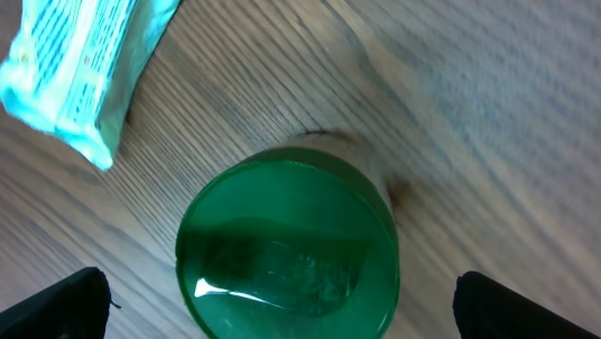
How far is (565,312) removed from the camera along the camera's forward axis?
17.2cm

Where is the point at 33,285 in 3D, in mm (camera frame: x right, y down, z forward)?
(-177, 77, 233)

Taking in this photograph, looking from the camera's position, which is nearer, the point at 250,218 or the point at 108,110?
the point at 250,218

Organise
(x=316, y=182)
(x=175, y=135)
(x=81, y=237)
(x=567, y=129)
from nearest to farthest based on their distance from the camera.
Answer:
(x=316, y=182) → (x=567, y=129) → (x=175, y=135) → (x=81, y=237)

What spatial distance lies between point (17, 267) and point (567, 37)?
0.332m

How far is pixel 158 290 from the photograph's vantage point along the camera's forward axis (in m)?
0.214

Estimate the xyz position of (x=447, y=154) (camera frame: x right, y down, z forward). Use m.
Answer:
(0.068, -0.007, 0.170)

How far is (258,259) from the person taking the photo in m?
0.103

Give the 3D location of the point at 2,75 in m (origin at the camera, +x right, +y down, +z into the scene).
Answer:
(-0.154, -0.048, 0.177)

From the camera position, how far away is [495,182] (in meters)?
0.168

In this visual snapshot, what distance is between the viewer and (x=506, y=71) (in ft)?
0.524

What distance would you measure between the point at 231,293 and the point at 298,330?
0.86 inches

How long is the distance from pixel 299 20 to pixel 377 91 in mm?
50

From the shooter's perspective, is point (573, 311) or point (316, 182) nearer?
point (316, 182)

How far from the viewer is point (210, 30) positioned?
7.16 inches

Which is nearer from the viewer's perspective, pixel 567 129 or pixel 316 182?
pixel 316 182

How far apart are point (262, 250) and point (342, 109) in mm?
95

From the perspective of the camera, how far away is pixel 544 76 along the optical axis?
0.516 ft

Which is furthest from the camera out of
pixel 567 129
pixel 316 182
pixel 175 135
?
pixel 175 135

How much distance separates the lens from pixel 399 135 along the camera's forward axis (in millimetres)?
173

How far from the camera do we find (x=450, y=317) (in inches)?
7.20

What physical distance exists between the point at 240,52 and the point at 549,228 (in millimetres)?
166

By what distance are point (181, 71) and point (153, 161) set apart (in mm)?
53
